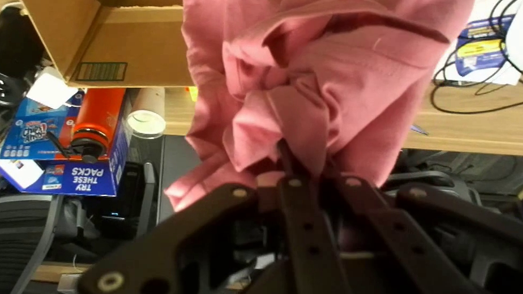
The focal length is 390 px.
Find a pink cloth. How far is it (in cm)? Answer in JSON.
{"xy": [317, 47], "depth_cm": 17.0}
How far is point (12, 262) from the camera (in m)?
2.00
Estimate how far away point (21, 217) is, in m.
2.12
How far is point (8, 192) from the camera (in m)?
2.16
